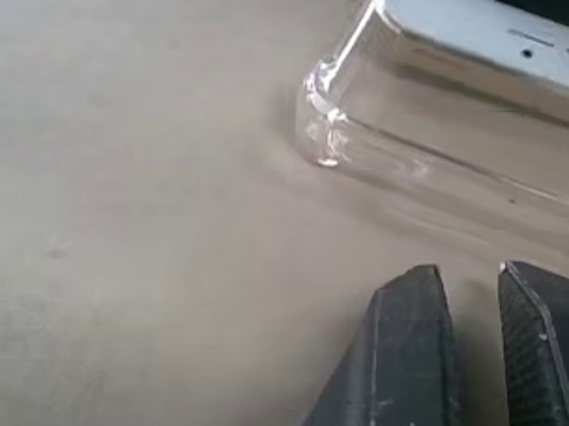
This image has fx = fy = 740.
the point at (x=350, y=264) z-depth: 12.7 centimeters.
the point at (x=345, y=154) z-depth: 11.6 centimeters.
the point at (x=435, y=133) z-depth: 11.9 centimeters.
the point at (x=103, y=135) z-depth: 13.2 centimeters.
the point at (x=489, y=279) z-depth: 12.8 centimeters.
